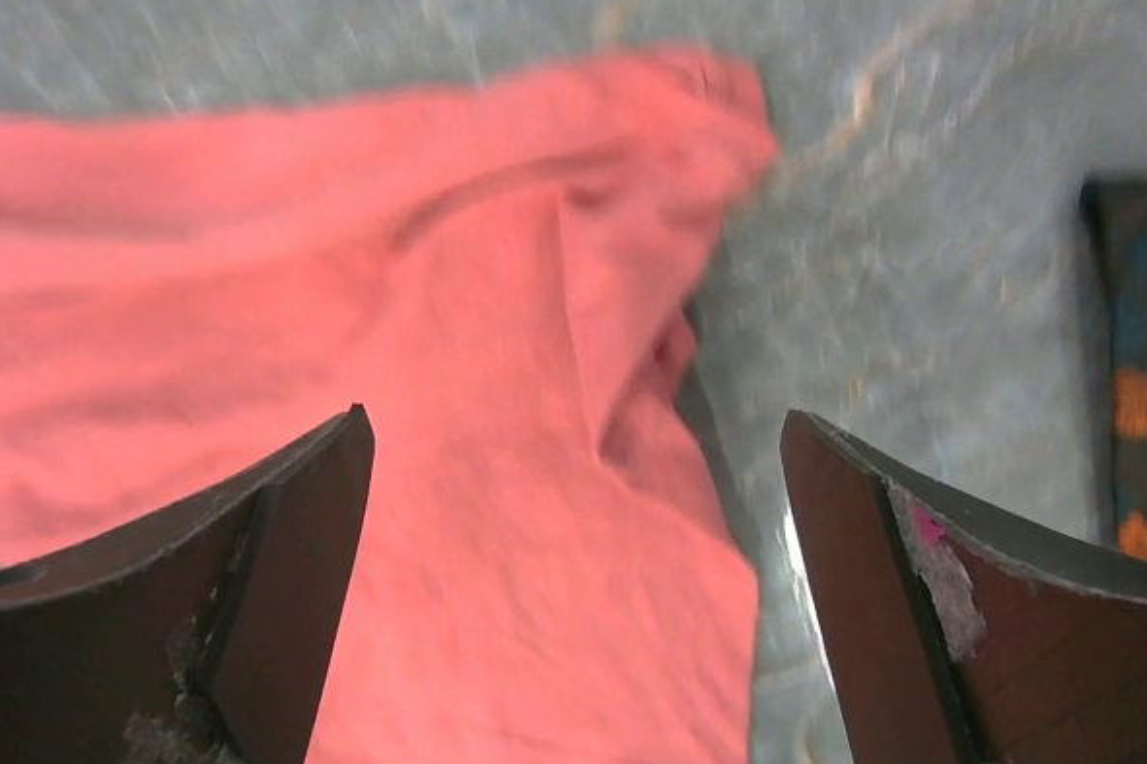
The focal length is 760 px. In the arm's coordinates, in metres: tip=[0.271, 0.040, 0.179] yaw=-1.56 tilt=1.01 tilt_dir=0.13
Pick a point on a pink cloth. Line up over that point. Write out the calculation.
Pink cloth: pixel (356, 341)
Where the gripper would land: (648, 427)
Gap right in the picture ≈ -0.131 m
Gap up in the picture ≈ 0.037 m
Picture right, in the arm's axes = (cos(yaw), sin(yaw)) = (cos(-1.56), sin(-1.56)) = (0.011, -1.000)
Picture up, in the arm's axes = (-sin(yaw), cos(yaw)) = (1.000, 0.011)
Move = gap right * picture right + gap up * picture up = -0.131 * (0.011, -1.000) + 0.037 * (1.000, 0.011) = (0.036, 0.131) m
Goal = tip + move = (0.271, 0.040) + (0.036, 0.131) = (0.307, 0.171) m
Length of the move = sqrt(0.036^2 + 0.131^2) = 0.136 m
Lined up to begin with (within 0.02 m)? 0.136 >= 0.02, so no
